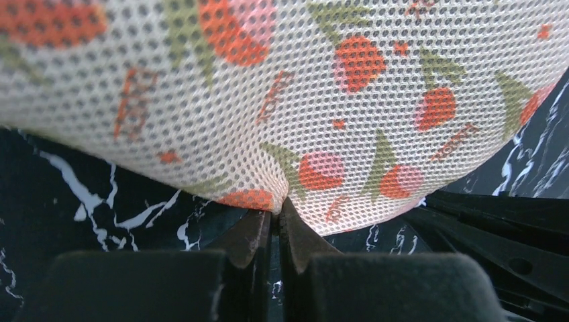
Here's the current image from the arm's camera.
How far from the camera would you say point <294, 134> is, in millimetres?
126 mm
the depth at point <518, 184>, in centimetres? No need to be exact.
32 cm
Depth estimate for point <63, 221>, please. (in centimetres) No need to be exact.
12 cm
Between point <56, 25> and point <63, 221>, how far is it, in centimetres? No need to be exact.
9 cm
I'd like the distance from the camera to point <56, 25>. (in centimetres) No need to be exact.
6 cm
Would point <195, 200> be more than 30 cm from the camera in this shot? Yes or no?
no
